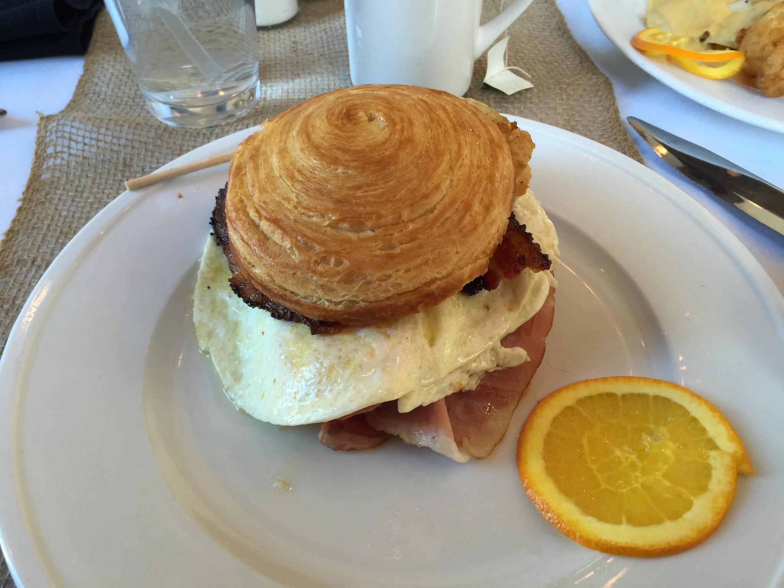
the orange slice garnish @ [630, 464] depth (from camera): 19.3 cm
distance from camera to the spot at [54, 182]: 32.1 cm
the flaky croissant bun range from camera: 19.3 cm
